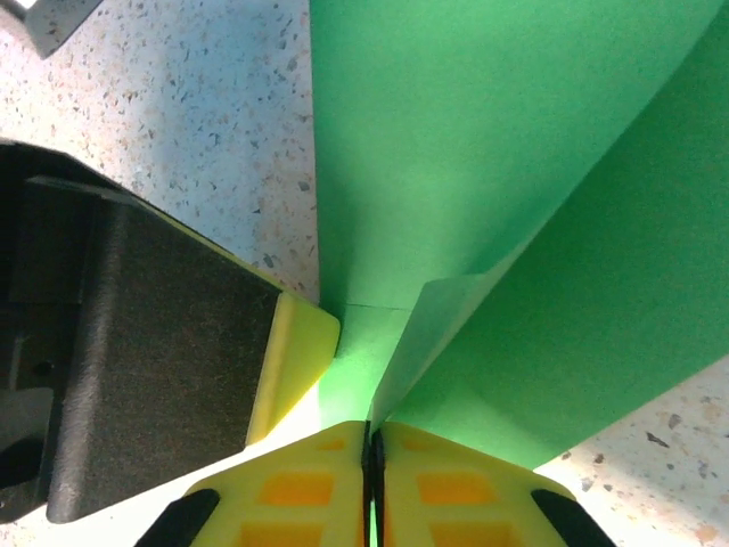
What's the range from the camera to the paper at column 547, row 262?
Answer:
roughly 96mm
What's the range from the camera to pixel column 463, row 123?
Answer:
roughly 103mm
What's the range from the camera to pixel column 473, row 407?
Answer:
roughly 107mm
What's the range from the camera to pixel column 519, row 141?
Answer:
roughly 97mm
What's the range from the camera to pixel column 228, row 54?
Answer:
roughly 140mm
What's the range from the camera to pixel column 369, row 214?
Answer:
roughly 119mm
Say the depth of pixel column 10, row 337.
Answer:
roughly 72mm
